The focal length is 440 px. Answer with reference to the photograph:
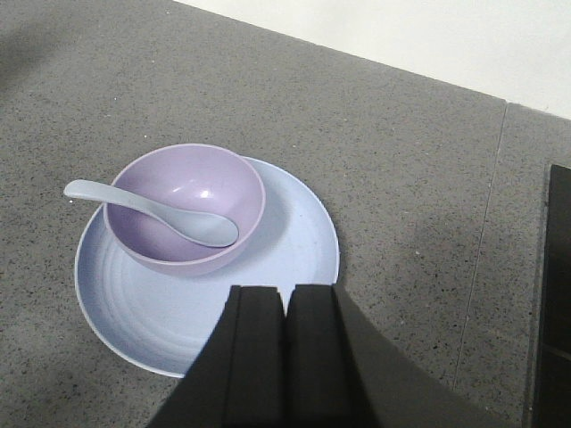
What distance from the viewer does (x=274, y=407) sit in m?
0.071

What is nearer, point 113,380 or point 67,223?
point 113,380

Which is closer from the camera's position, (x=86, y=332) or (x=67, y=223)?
(x=86, y=332)

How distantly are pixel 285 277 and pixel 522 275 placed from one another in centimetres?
22.5

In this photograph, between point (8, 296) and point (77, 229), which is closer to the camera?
point (8, 296)

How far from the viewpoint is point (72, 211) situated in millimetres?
427

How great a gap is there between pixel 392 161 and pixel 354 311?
426 millimetres

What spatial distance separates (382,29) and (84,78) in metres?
0.393

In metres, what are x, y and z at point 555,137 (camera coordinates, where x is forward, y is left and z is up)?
(0.556, -0.334, 0.077)

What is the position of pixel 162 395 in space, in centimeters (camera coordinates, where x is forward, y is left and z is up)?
(32.6, 9.1, -14.3)

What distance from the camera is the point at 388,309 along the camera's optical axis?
1.266 feet

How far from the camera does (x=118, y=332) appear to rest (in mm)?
338

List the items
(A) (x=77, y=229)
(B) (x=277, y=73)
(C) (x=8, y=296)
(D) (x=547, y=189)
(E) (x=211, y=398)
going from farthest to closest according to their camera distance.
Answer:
(B) (x=277, y=73)
(D) (x=547, y=189)
(A) (x=77, y=229)
(C) (x=8, y=296)
(E) (x=211, y=398)

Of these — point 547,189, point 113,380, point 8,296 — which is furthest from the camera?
point 547,189

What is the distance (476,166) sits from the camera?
1.681 ft

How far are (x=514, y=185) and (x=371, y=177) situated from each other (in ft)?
0.526

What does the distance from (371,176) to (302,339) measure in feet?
1.345

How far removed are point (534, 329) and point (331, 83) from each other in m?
0.373

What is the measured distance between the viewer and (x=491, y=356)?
0.368 m

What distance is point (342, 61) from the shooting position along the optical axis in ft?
2.071

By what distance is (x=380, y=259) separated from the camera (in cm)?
41.9

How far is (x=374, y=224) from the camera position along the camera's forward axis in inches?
17.51

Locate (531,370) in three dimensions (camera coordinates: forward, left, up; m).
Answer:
(0.363, -0.198, -0.139)
